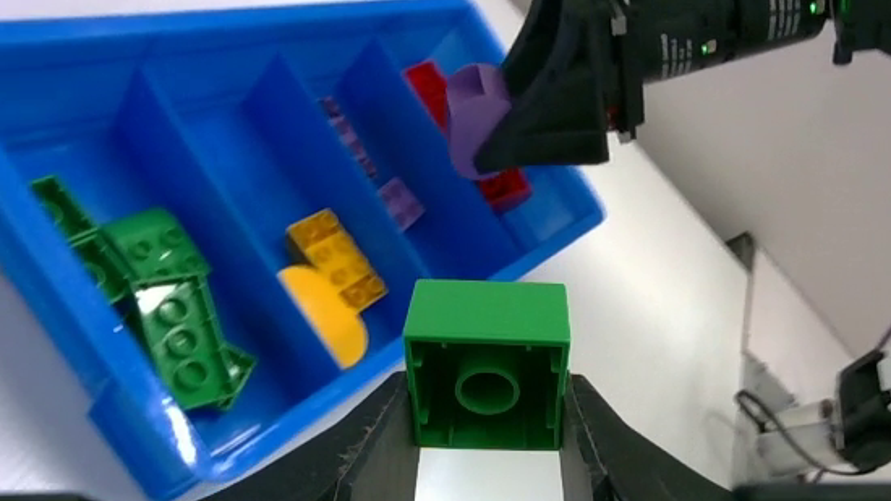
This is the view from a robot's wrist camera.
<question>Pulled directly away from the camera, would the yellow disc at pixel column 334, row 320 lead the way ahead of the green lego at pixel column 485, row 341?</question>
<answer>yes</answer>
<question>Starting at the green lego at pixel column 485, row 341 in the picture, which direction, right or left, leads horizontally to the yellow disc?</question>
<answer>left</answer>
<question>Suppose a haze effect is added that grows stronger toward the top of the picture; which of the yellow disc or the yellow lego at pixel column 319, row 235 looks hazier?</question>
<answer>the yellow lego</answer>
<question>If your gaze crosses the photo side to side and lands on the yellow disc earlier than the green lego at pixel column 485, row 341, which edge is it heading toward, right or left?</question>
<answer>right</answer>
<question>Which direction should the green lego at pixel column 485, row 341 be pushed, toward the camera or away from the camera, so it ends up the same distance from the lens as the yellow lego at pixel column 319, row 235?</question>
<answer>away from the camera</answer>
